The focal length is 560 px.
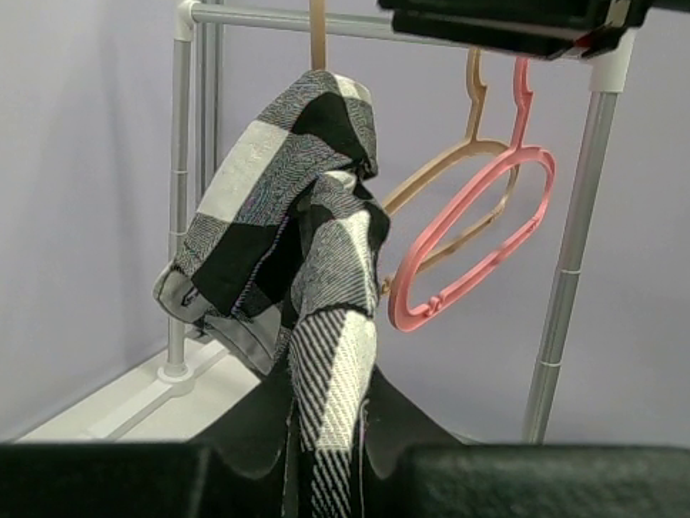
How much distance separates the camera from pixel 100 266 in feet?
2.643

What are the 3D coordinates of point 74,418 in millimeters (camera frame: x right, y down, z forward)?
(-380, 225, 765)

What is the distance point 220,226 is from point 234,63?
756mm

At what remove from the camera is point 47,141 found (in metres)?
0.681

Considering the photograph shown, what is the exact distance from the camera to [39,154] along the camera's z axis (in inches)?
26.56

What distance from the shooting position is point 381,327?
90.5cm

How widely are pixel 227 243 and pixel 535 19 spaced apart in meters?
0.138

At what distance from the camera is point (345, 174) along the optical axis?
0.180m

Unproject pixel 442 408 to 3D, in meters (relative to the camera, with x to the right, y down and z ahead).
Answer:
(0.159, 0.245, 0.900)

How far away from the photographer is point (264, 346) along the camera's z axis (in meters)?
0.197

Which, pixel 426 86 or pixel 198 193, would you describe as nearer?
pixel 426 86

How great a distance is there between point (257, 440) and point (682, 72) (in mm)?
723

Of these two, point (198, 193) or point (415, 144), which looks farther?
point (198, 193)

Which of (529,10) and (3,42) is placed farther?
(3,42)

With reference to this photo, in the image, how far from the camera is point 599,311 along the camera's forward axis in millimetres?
750

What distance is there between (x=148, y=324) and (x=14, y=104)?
0.421 meters

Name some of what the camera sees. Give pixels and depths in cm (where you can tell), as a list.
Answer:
- cloth [334,358]: 10.0 cm
- pink hanger [479,237]

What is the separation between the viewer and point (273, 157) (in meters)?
0.194
